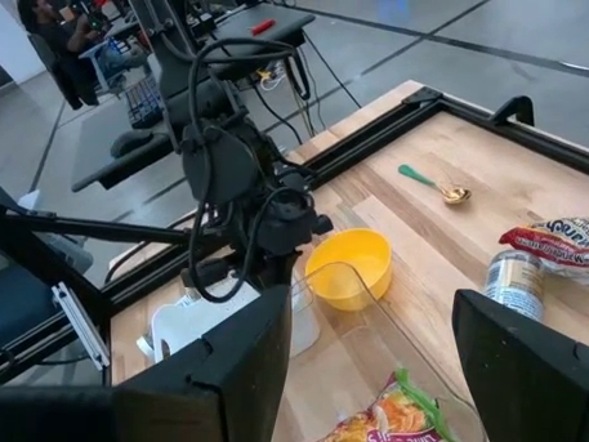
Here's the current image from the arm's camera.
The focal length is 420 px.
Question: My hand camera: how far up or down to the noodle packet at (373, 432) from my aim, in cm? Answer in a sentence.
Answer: To line the gripper up with the noodle packet at (373, 432) in its own frame, it must move 24.4 cm down.

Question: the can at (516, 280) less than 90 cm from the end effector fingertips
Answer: Yes.

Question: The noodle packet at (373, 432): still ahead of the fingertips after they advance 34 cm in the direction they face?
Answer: No.

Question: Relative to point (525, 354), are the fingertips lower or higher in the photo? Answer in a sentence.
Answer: The fingertips are higher in the photo.

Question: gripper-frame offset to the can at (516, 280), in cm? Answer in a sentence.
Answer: The hand-frame displacement from the fingertips to the can at (516, 280) is 17.5 cm right, 14.1 cm down and 29.1 cm forward.

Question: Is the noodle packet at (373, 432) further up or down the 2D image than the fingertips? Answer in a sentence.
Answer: In the 2D image, the noodle packet at (373, 432) appears further down.

